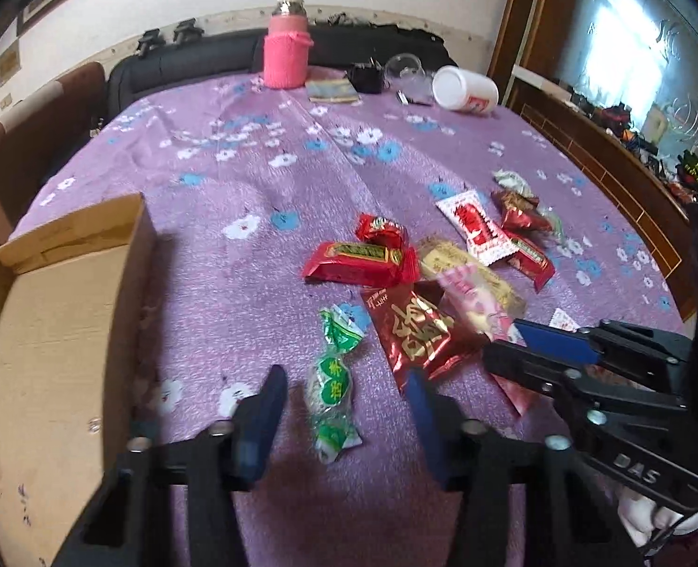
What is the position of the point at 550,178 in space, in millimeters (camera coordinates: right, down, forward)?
(286, -153, 319)

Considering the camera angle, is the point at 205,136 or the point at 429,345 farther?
the point at 205,136

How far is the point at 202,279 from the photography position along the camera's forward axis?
0.524 feet

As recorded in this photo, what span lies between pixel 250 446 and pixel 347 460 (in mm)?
60

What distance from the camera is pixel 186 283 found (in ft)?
0.51

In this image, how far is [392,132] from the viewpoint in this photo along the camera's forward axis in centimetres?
31.5

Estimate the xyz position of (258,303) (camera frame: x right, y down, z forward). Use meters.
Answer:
(-0.050, 0.011, 0.155)

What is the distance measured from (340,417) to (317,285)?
0.08 metres

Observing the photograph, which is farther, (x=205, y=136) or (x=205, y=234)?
(x=205, y=136)

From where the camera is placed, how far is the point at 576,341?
113 millimetres

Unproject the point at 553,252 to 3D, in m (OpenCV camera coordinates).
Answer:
(0.191, -0.031, 0.221)

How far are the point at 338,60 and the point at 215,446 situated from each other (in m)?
1.48

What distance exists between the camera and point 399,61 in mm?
402

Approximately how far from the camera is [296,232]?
191mm

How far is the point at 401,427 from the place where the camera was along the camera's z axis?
12.3 cm

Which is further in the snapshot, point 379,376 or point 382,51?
point 382,51

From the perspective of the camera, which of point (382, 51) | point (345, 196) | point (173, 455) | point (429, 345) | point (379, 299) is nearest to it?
point (173, 455)

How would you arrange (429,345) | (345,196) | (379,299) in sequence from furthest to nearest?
(345,196) → (379,299) → (429,345)

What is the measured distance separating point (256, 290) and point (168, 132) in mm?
292

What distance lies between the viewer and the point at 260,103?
0.35m

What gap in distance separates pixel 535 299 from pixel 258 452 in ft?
0.67

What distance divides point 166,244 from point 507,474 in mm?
221

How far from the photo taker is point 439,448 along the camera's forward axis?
0.07 m
